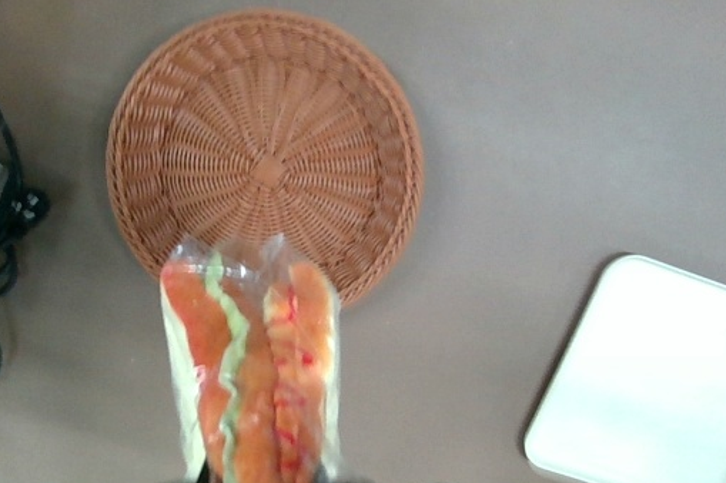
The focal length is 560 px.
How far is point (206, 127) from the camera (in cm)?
53.4
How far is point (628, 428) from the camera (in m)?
0.615
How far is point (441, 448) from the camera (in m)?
0.625
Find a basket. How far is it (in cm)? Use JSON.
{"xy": [266, 157], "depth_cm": 53.8}
